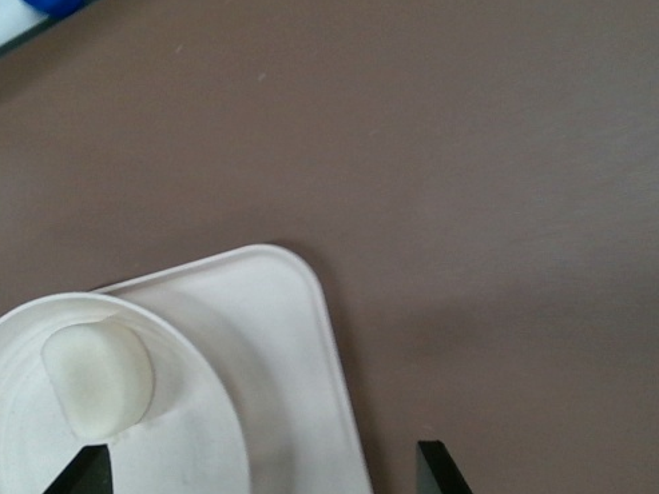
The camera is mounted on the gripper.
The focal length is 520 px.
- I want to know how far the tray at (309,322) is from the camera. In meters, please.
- 0.278 meters
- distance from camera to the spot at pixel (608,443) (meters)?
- 0.251 meters
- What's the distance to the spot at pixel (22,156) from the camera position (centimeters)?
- 32.4 centimeters
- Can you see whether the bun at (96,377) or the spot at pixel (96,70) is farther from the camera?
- the spot at pixel (96,70)
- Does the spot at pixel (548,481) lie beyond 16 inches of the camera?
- nope
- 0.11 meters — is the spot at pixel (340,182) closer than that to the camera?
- nope
